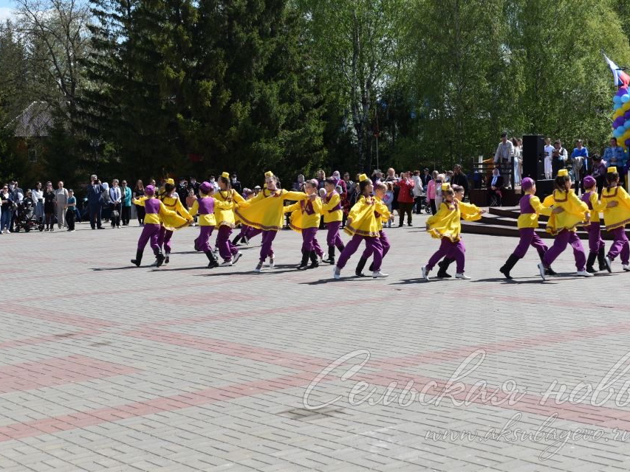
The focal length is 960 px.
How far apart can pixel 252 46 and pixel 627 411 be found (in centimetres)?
4014

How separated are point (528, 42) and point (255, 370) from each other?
4754 cm

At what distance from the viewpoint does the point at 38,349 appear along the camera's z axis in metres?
9.44

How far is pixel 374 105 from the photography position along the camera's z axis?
5725cm

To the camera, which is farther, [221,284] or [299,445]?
[221,284]

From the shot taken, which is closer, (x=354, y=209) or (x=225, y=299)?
(x=225, y=299)

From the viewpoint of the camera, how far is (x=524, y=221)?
1490 cm

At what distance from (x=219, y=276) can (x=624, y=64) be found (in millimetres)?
42308

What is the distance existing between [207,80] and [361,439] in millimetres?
39135

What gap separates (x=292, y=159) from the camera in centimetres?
4755

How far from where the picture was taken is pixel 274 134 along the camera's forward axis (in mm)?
45819

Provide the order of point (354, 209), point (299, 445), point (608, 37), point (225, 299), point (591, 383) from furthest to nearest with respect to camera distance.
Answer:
point (608, 37)
point (354, 209)
point (225, 299)
point (591, 383)
point (299, 445)

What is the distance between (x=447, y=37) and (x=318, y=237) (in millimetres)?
28590

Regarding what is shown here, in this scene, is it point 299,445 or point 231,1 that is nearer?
point 299,445

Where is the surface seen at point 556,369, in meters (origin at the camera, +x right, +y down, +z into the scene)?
(1.96, 1.08, 7.82)

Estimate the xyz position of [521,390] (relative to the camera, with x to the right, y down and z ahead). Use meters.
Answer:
(1.52, 1.14, 7.05)

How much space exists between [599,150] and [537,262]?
36807 mm

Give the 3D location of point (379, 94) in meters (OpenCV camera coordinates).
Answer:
(3.87, -8.43, 57.10)

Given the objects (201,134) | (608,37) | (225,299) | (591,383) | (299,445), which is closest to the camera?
(299,445)

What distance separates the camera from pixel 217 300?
1300cm

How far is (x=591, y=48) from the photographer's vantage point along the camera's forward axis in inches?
2058

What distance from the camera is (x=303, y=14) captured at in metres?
55.9

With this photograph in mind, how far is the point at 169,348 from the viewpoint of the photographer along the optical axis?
929 cm
